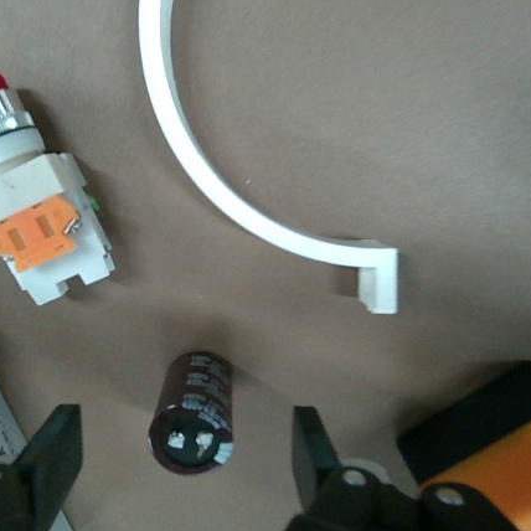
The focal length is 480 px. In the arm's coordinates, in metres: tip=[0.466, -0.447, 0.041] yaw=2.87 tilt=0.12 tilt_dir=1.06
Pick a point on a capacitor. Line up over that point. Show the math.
Capacitor: pixel (191, 436)
Where the gripper would land: (185, 442)
Offset right in the picture ≈ 0.001 m
Offset up in the picture ≈ 0.002 m
Picture right, in the arm's axes = (cos(yaw), sin(yaw)) = (cos(2.87), sin(2.87)) = (-0.963, 0.268)
Picture up, in the arm's axes = (-sin(yaw), cos(yaw)) = (-0.268, -0.963)
Move = offset right * picture right + offset up * picture up = 0.001 * (-0.963, 0.268) + 0.002 * (-0.268, -0.963) = (-0.001, -0.002) m
New position = tip + move = (0.466, -0.447) + (-0.001, -0.002) = (0.465, -0.449) m
Distance to move = sqrt((-0.001)^2 + (-0.002)^2) = 0.002 m
Lined up before moving (within 0.02 m)? 0.002 < 0.02, so yes
